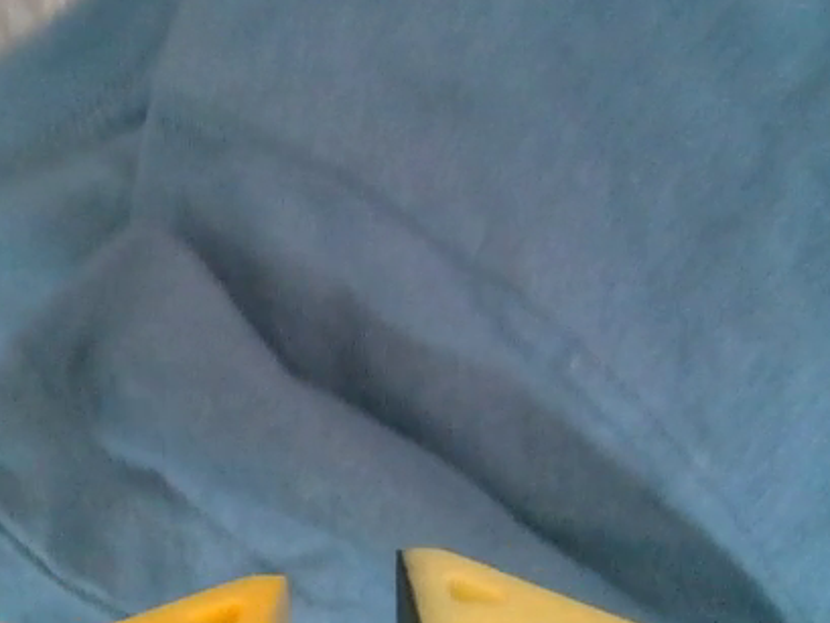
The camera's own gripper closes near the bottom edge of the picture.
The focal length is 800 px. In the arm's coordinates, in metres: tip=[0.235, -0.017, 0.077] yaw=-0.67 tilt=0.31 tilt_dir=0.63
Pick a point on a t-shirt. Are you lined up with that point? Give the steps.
T-shirt: pixel (504, 175)
Spot straight below the gripper: (318, 444)
Error right in the picture ≈ 0.038 m
Error up in the picture ≈ 0.048 m
Picture right, in the arm's axes = (cos(yaw), sin(yaw)) = (cos(-0.67), sin(-0.67)) = (0.784, -0.621)
Picture up, in the arm's axes = (-sin(yaw), cos(yaw)) = (0.621, 0.784)
Move = error right × picture right + error up × picture up = 0.038 × (0.784, -0.621) + 0.048 × (0.621, 0.784) = (0.060, 0.014) m
Target = tip + move = (0.235, -0.017) + (0.060, 0.014) = (0.295, -0.003) m
Distance to move = √(0.060² + 0.014²) = 0.062 m
Lined up (within 0.02 m)? 0.062 ≥ 0.02, so no
